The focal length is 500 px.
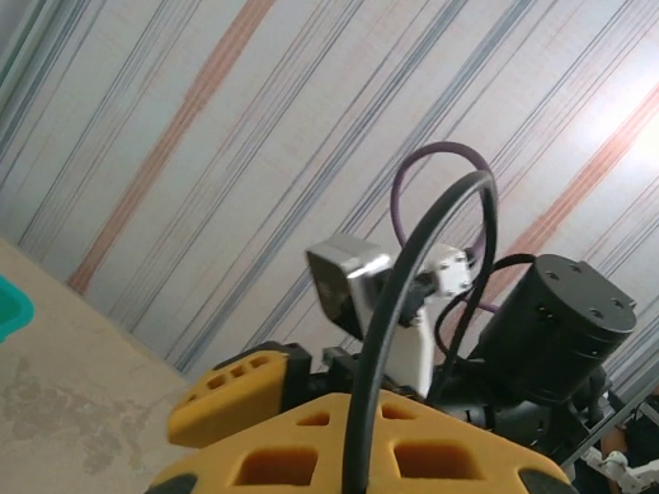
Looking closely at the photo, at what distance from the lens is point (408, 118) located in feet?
2.319

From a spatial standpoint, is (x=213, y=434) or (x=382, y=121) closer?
(x=213, y=434)

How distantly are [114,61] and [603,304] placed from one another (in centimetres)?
75.5

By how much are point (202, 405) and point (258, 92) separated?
1.902ft

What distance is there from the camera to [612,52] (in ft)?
2.109

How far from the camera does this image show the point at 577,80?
0.658 metres

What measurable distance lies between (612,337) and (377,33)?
1.896 ft

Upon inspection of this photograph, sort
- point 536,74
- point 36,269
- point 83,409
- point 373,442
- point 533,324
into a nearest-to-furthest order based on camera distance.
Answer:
point 373,442, point 533,324, point 83,409, point 536,74, point 36,269

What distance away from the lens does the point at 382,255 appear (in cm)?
21.5

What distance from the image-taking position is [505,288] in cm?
74.0

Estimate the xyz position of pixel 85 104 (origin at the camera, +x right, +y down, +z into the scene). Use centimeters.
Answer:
(-38.0, -22.2, 77.4)

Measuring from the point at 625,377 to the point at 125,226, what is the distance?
811 mm

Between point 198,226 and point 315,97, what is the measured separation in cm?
27.4

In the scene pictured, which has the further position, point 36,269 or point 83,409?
point 36,269

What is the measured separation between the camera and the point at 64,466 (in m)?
0.549

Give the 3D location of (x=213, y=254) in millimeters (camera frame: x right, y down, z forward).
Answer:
(-184, 12, 798)

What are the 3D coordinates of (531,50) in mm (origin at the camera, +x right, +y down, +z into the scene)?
(278, -271, 659)

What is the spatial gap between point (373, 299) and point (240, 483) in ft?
0.501

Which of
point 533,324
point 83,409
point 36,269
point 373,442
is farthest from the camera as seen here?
point 36,269

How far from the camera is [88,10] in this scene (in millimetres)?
738

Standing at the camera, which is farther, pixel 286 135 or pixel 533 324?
pixel 286 135

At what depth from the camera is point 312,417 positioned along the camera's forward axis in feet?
0.269

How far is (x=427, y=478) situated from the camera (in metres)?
0.073
